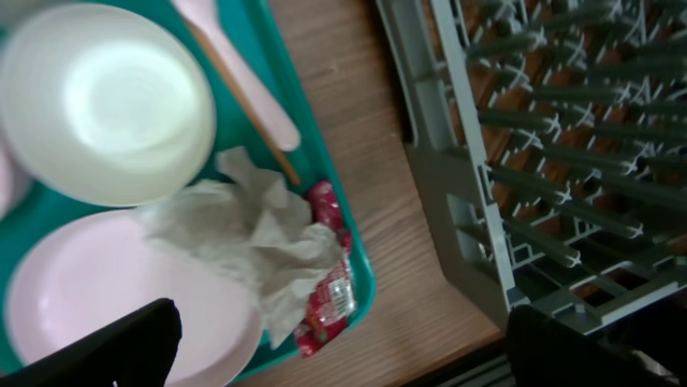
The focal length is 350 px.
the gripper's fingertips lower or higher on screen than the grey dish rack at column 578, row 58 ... lower
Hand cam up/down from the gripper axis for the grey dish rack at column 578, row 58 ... up
